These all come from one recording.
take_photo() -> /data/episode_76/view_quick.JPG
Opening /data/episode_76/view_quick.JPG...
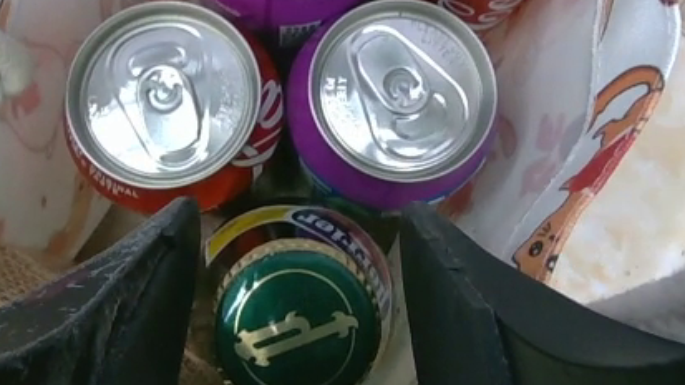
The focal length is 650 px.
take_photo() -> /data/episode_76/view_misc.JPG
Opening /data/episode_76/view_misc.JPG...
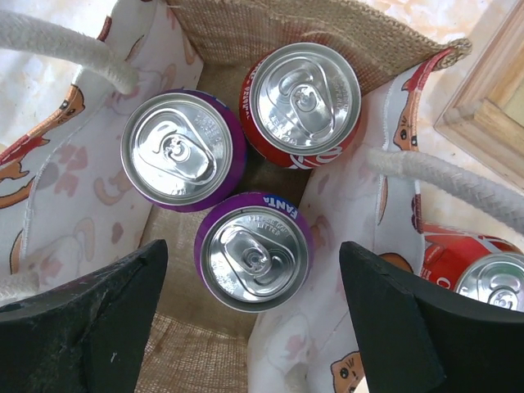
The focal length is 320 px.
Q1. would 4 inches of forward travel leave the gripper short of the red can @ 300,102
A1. Nope.

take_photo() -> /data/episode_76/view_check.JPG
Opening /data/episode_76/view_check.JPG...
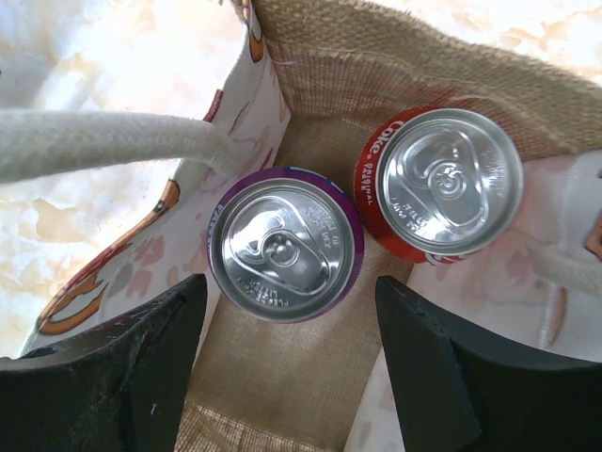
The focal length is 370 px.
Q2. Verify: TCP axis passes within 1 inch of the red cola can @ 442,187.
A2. Nope.

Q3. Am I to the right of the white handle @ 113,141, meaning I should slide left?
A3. Yep.

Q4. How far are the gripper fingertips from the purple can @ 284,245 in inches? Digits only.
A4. 0.8

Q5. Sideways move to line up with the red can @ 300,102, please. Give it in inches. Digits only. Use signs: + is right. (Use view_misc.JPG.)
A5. 0.9

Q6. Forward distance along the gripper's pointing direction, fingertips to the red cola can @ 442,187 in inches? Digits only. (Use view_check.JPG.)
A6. 0.7

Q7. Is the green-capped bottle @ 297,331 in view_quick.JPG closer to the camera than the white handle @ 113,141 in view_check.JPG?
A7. Nope.

